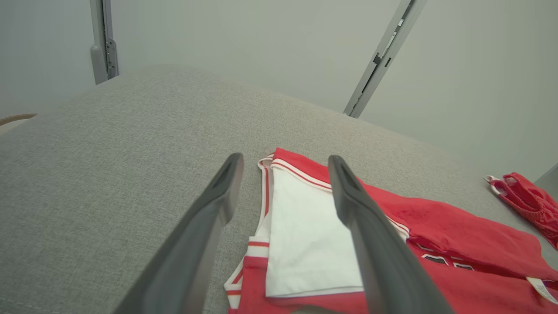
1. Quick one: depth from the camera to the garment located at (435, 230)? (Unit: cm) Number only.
25.5
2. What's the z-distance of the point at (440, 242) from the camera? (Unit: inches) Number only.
9.6
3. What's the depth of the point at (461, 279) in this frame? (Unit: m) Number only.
0.222
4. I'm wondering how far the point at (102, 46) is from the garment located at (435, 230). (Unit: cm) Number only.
110.8
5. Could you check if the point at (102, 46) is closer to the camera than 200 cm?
yes
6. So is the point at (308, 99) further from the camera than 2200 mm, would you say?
no
